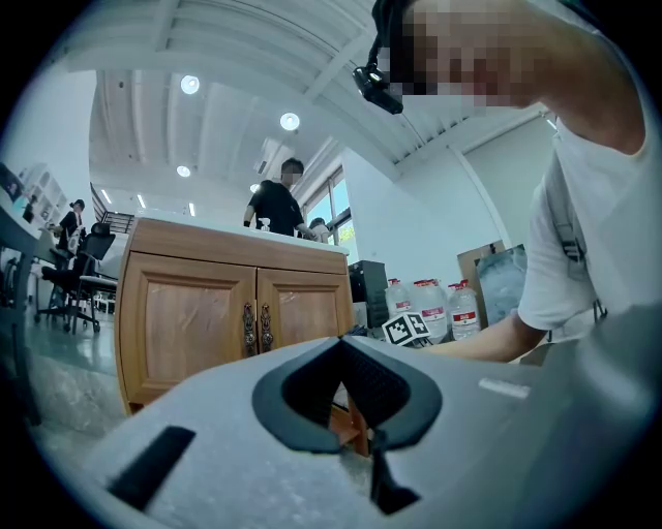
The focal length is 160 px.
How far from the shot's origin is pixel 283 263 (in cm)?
37.5

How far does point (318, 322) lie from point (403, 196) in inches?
110.03

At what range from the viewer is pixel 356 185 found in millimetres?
3496

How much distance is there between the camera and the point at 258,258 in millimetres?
337

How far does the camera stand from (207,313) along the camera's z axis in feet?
0.802

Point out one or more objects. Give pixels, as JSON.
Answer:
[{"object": "white ribbed ceiling", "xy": [238, 51]}]

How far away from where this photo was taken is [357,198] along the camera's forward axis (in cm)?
343.7

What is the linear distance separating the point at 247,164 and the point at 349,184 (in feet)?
14.961

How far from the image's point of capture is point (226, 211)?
18.941 ft

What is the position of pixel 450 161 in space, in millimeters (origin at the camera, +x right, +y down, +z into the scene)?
(1810, -1574, 1856)

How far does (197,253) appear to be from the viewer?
0.831 feet

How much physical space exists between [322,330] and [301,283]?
0.137m

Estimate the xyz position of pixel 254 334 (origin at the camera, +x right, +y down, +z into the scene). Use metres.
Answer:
(-0.163, 0.149, 0.282)

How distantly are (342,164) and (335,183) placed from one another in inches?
34.98

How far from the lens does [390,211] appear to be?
2.734 m

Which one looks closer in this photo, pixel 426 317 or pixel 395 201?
pixel 426 317

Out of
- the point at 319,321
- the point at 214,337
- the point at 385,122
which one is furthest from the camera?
the point at 385,122

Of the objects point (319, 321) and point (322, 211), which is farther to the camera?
point (322, 211)
